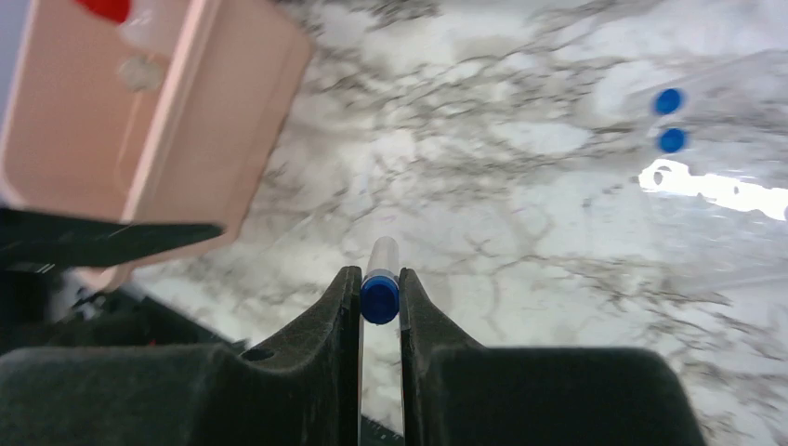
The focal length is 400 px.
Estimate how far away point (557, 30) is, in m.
0.305
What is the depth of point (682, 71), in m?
0.273
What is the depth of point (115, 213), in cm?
42.2
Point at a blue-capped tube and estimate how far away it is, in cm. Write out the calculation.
Pixel: (381, 274)
Endpoints: (363, 280), (397, 280)
Apparent size = 397 - 363 = 34 px
Real size ≈ 1.0 cm
Depth = focal length * real size / apparent size = 400 * 1.0 / 34 = 11.8 cm
